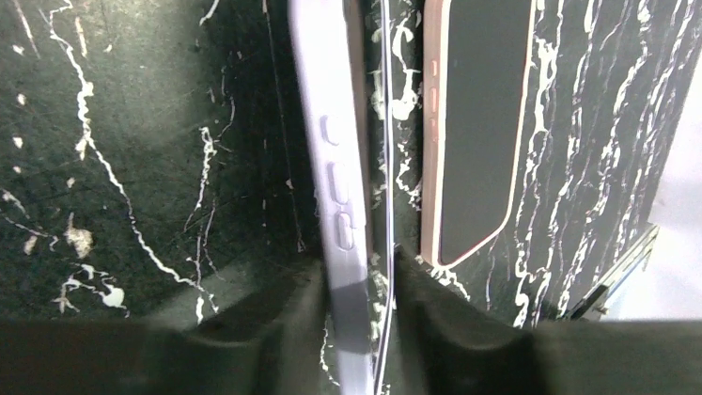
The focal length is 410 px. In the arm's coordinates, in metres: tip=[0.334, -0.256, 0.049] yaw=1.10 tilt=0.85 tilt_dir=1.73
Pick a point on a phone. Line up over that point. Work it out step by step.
Phone: at (479, 2)
Where the gripper would land: (311, 222)
Error right in the image ≈ 0.083 m
Error up in the image ≈ 0.085 m
Image right, in the arm's axes = (cos(yaw), sin(yaw)) = (cos(1.10), sin(1.10)) = (0.454, 0.891)
Image up, in the arm's axes = (-sin(yaw), cos(yaw)) = (-0.891, 0.454)
Move = error right × image right + error up × image up = 0.083 × (0.454, 0.891) + 0.085 × (-0.891, 0.454) = (-0.038, 0.113) m
New position = tip + move = (0.334, -0.256) + (-0.038, 0.113) = (0.296, -0.143) m
Distance to move = √((-0.038)² + 0.113²) = 0.119 m
Lined up already (within 0.02 m)? 0.119 ≥ 0.02, so no
